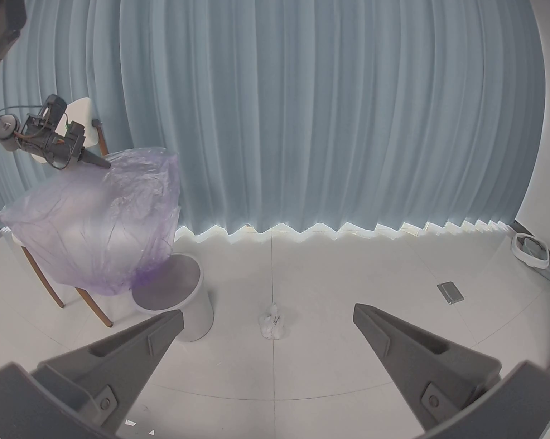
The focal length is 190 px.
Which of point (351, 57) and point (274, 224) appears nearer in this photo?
point (351, 57)

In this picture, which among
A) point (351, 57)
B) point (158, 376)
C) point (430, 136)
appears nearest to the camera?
point (158, 376)

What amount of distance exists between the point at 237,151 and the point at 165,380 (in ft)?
2.99

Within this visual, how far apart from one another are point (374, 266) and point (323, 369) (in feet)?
1.66

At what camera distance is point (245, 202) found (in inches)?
37.11

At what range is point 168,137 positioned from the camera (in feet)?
2.33

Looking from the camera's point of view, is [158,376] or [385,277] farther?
[385,277]

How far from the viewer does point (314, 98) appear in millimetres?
631

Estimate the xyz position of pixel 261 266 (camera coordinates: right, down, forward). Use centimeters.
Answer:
(-5.9, 21.0, 80.5)

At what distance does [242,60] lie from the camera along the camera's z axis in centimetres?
58.2

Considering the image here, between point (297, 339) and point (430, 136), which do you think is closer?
point (297, 339)

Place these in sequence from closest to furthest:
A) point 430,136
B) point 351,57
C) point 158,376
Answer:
1. point 158,376
2. point 351,57
3. point 430,136

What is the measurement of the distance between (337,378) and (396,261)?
0.60 metres

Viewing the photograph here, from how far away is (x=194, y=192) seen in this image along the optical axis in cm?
86.8

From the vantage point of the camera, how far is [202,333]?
52.1 cm

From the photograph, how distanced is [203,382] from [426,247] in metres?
1.17

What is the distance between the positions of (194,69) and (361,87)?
0.69 m

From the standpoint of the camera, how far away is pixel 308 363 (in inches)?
18.53

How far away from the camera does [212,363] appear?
0.46m

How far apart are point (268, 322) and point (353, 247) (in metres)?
0.56

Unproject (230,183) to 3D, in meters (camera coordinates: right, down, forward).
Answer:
(-0.207, -0.169, 0.839)

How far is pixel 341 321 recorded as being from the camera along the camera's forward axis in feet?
1.90

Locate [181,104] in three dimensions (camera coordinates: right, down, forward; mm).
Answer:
(-396, -494, 659)
